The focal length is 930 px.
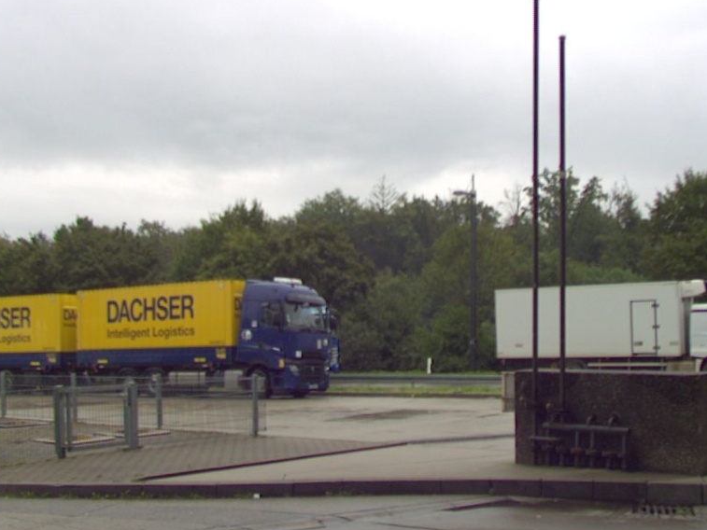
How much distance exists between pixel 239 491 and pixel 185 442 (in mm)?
4203

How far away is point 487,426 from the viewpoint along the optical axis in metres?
18.6

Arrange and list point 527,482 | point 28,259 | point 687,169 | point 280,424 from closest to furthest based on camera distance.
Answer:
point 527,482 → point 280,424 → point 687,169 → point 28,259

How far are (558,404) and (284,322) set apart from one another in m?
20.7

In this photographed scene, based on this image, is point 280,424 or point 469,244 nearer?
point 280,424

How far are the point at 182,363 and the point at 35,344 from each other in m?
7.77

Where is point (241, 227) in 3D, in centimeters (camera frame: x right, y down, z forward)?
(-679, -221, 5618)

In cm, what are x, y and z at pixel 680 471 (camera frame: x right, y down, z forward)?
(338, 208, 958)

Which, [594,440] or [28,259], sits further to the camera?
[28,259]

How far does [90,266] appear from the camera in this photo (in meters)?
58.6

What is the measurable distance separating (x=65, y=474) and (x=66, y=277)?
5210 centimetres

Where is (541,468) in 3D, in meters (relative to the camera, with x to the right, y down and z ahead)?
(2.09, 2.21, 10.30)

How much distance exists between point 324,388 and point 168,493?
73.4 ft

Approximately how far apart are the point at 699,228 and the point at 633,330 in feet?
31.2

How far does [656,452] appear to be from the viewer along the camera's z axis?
32.0 feet

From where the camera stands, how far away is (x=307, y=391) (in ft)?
99.9

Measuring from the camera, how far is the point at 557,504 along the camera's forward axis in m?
9.12

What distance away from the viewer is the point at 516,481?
939 cm

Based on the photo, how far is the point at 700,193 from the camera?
44905 millimetres

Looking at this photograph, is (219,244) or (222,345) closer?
(222,345)

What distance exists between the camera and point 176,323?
32824 mm

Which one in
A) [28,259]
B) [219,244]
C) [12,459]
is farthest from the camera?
[28,259]

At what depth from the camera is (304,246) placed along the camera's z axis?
173 ft
